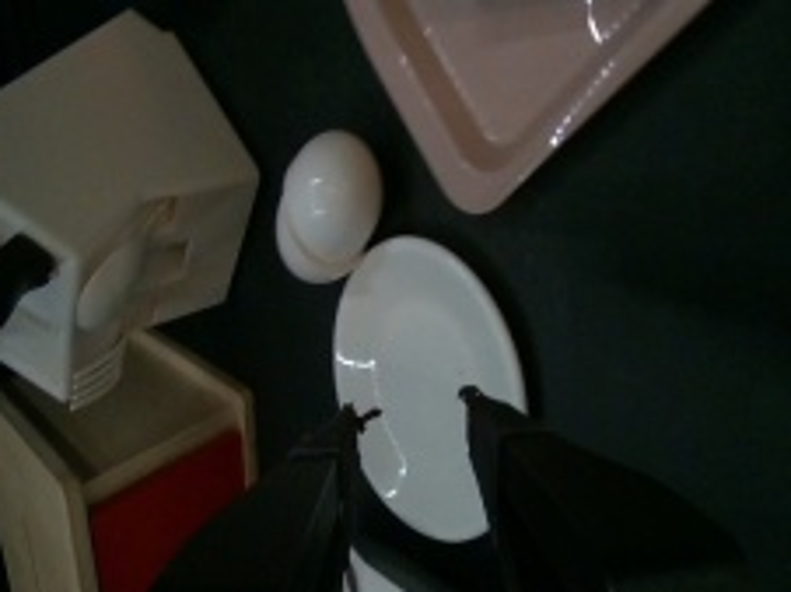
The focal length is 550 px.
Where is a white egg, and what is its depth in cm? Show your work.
Position in the image: (327, 197)
Opposite edges: (278, 206), (379, 206)
Size in pixels = 379 - 278 = 101 px
Physical size ≈ 4.1 cm
Distance = focal length · physical size / size in pixels = 550 · 4.1 / 101 = 22.3 cm
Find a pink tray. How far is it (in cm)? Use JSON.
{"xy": [547, 29], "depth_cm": 17.1}
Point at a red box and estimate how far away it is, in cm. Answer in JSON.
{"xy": [75, 520], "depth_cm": 26.3}
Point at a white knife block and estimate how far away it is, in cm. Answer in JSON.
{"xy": [110, 187], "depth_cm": 23.0}
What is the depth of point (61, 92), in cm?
24.6
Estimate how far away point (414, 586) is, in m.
0.242
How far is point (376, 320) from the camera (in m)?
0.241
